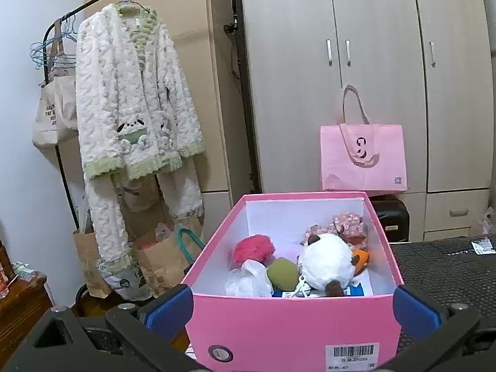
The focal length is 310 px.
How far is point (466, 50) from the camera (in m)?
1.031
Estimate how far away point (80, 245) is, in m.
1.232
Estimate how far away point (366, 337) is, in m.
0.255
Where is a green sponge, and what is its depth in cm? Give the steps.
Position in the image: (284, 276)
Endpoints: (267, 274), (298, 274)
Span in the image = 298 − 267 = 31 px
Real span ≈ 4.1 cm
Distance = focal length × real span ÷ span in the image = 310 × 4.1 ÷ 31 = 41.0 cm
